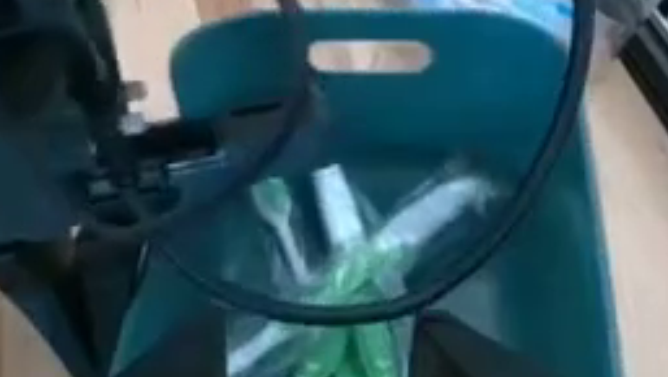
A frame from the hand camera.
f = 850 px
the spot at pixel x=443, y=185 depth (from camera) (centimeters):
37.7
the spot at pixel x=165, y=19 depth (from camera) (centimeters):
43.6
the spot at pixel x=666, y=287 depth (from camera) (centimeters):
38.2
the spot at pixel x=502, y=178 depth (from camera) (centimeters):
38.0
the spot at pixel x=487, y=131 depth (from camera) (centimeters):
37.2
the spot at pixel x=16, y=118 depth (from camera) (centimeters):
19.0
